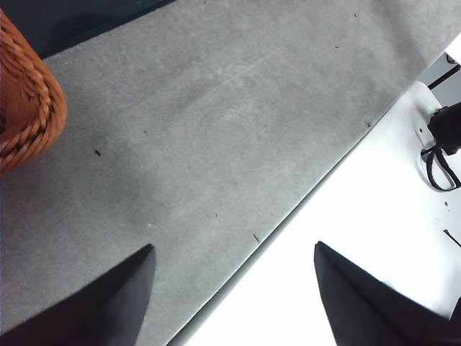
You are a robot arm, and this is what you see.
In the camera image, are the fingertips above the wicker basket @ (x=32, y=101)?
no
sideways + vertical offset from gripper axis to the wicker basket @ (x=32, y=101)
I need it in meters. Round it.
left 0.13 meters, up 0.04 meters
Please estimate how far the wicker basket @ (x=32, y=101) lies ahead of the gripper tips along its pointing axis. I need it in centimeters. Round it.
10 centimeters
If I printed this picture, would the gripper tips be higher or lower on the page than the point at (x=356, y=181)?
lower
